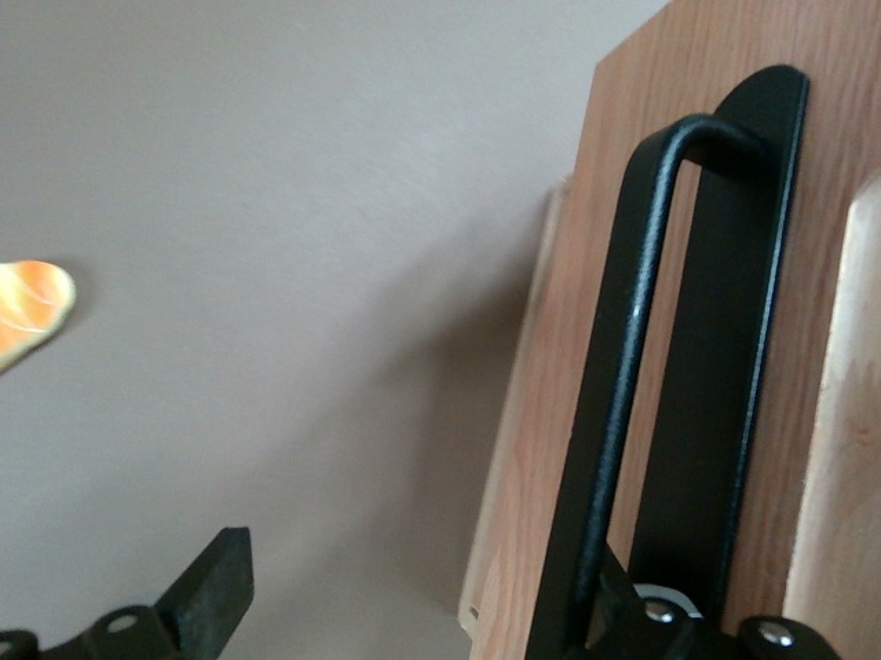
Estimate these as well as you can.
From the camera's perspective on the wrist, up or down to point at the handle at [618, 358]?

The gripper should go up.

How far in the gripper's pointing direction does the roll at [29, 310] lie beyond the fingertips, in meters?

0.126 m ahead.

right shift needed to reach the roll at [29, 310]? (Y/N)

N

How far left or right of the fingertips is the handle at [618, 358], in meters?

Maybe 0.051 m to the right.

